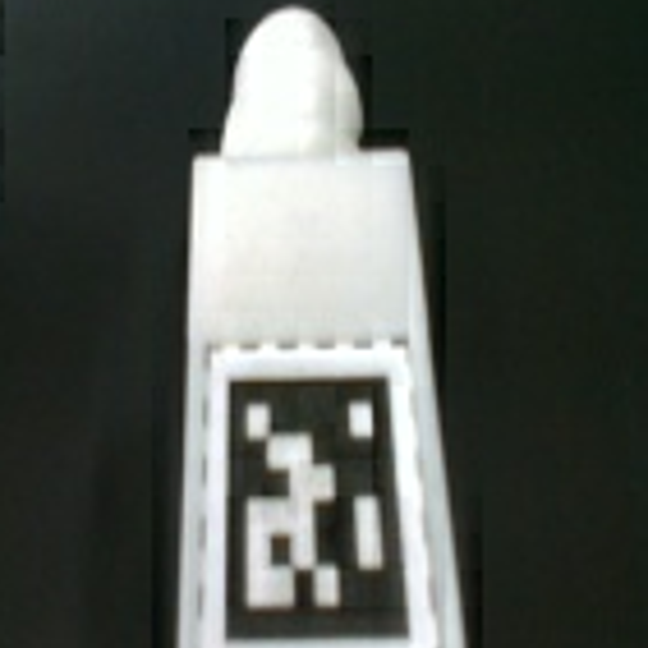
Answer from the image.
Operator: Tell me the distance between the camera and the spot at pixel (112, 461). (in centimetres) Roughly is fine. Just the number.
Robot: 12
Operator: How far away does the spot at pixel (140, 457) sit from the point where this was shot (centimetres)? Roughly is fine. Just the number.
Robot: 12
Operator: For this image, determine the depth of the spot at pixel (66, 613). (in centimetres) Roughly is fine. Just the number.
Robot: 11
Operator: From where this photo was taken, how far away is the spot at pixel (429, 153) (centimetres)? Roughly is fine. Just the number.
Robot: 15
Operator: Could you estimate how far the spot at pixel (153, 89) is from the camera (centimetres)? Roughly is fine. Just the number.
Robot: 15
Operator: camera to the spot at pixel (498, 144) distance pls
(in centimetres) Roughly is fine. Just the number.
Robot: 15
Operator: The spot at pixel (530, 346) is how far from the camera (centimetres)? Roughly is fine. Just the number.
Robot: 13
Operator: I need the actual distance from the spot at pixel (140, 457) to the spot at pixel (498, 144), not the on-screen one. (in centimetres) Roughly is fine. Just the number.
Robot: 8
